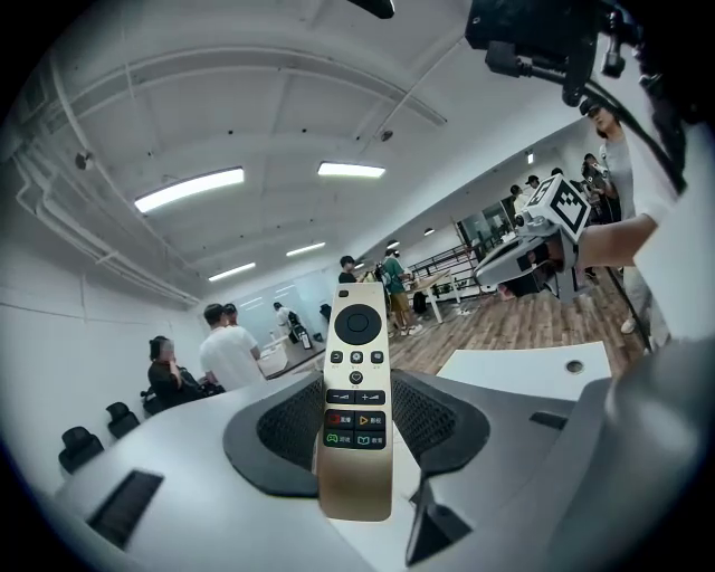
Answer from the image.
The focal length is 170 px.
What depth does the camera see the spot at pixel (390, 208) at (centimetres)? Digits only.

404.9

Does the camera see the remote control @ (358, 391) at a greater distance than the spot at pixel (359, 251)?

No

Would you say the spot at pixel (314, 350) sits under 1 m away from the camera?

No

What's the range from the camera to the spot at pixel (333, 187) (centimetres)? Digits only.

381.5

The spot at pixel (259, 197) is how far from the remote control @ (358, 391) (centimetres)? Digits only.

406.5

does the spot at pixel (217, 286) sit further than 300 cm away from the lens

Yes

